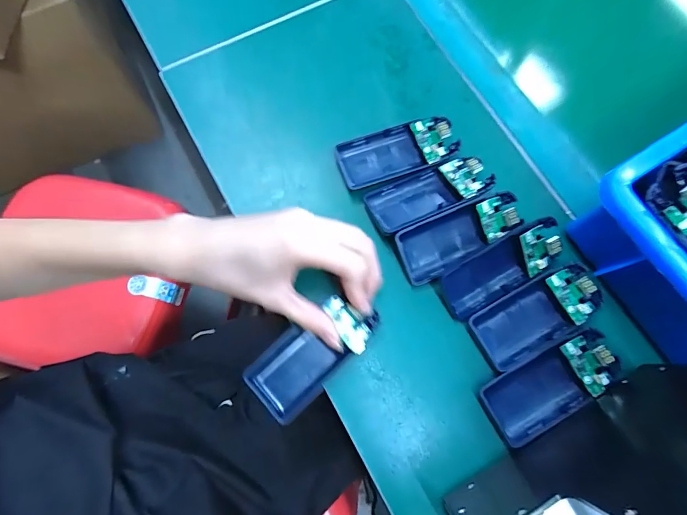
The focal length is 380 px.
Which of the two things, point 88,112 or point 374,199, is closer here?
point 374,199

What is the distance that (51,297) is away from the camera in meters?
0.58

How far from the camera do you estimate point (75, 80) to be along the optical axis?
1015 mm

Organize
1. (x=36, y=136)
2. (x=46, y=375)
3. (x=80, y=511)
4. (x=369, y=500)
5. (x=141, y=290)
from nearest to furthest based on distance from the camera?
(x=80, y=511)
(x=46, y=375)
(x=141, y=290)
(x=369, y=500)
(x=36, y=136)

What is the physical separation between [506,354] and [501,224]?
0.10 meters

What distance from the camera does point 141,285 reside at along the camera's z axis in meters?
0.57

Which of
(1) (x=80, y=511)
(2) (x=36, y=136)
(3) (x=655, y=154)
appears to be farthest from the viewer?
(2) (x=36, y=136)

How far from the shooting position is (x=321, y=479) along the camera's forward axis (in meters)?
0.38

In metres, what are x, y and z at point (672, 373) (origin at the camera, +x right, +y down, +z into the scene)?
(0.221, 0.078, 0.257)

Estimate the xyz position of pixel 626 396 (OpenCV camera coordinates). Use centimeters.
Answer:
(20.0, 9.8, 27.1)

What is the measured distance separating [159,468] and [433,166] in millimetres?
359

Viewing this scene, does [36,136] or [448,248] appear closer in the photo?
[448,248]

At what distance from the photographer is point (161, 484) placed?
339 mm

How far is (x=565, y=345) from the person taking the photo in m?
0.28

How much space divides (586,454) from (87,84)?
130.1 cm

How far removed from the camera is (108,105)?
109.1 centimetres

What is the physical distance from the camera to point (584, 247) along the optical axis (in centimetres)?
31.3

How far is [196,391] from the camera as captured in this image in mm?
408

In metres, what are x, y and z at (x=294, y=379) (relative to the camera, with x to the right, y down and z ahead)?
(-0.036, 0.090, 0.283)

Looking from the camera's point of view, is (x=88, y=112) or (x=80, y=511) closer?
(x=80, y=511)

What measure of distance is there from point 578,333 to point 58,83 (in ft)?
4.18

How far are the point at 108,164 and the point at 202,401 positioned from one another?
3.443 feet

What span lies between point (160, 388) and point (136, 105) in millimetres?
1012
